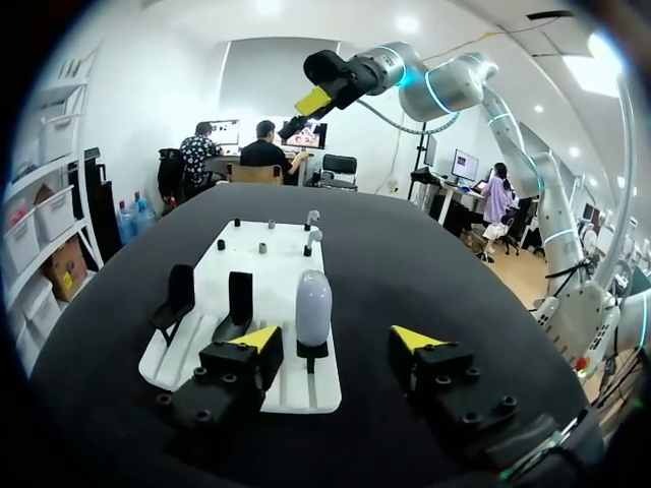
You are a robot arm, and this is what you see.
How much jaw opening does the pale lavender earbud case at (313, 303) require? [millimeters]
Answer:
about 22 millimeters
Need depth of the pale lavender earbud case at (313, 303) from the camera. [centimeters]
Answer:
about 12.7 centimeters
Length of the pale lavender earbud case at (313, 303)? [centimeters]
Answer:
about 5.3 centimeters
